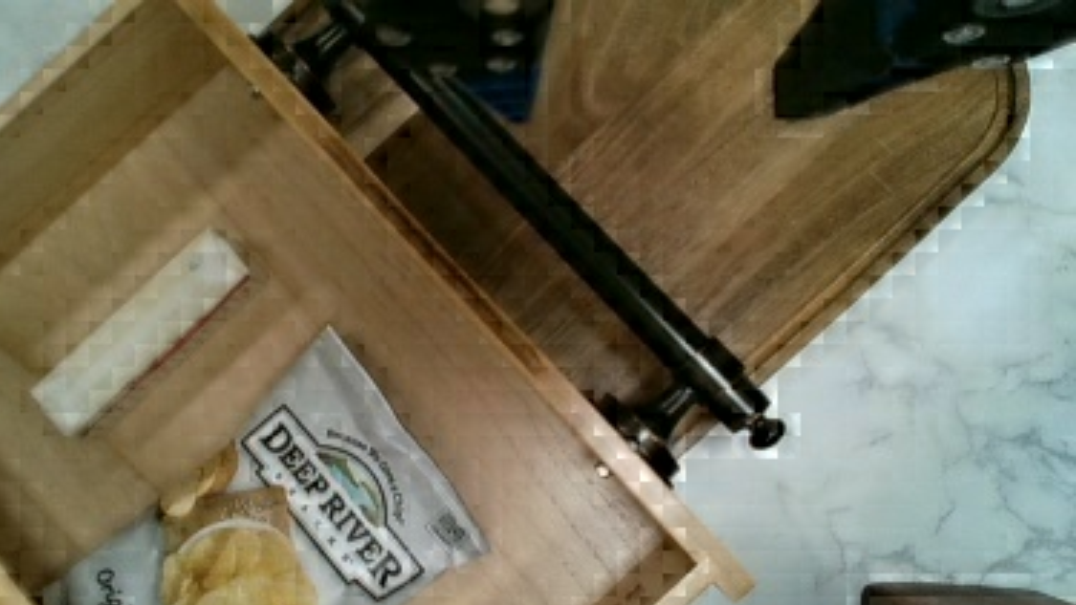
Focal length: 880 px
Give an estimate of the distance between the handle at x=578, y=239 and the dark wooden tray at x=790, y=216.
Answer: 5 in
how wide is the small pale block at x=139, y=336, more than 0.64 in? True or false?
Answer: true
In the real world, how long is the small pale block at x=139, y=336?
Answer: 5 in
Identify whichever of the dark wooden tray at x=790, y=216 and the handle at x=578, y=239 lies farther from the camera.
Answer: the dark wooden tray
